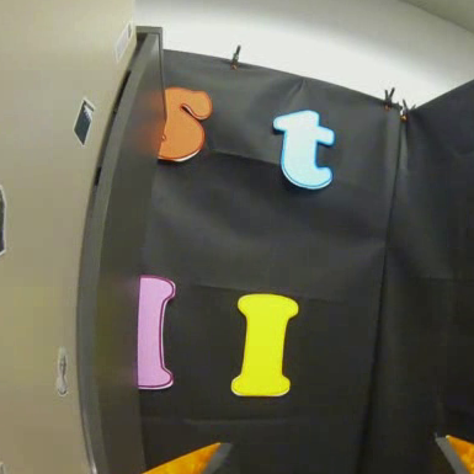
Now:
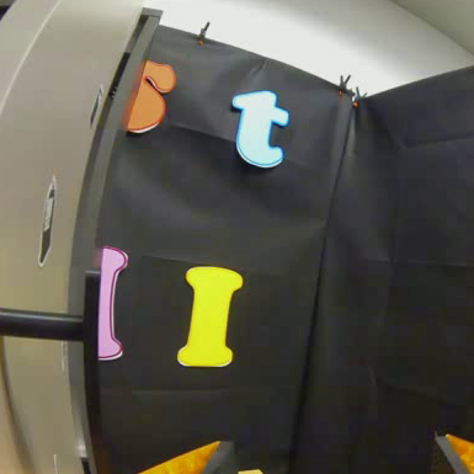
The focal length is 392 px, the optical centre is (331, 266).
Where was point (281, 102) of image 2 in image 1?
[324, 121]
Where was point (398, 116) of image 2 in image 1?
[448, 124]
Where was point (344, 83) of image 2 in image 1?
[389, 96]
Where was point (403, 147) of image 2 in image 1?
[456, 155]
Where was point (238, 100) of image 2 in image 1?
[279, 122]
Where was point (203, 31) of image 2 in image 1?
[235, 55]
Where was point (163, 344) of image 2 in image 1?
[215, 373]
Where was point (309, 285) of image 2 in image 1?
[371, 308]
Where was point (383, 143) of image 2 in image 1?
[436, 154]
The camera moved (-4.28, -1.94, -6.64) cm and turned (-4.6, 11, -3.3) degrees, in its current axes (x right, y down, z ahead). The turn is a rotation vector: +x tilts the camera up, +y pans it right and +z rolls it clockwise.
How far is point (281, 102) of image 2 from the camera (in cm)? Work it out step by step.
Same point in image 1: (324, 121)
Lens distortion: too large to triangulate
Depth by eye ≈ 118.5 cm
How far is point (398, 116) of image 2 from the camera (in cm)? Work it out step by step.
Same point in image 1: (448, 124)
Lens distortion: too large to triangulate
Depth by eye ≈ 111.9 cm
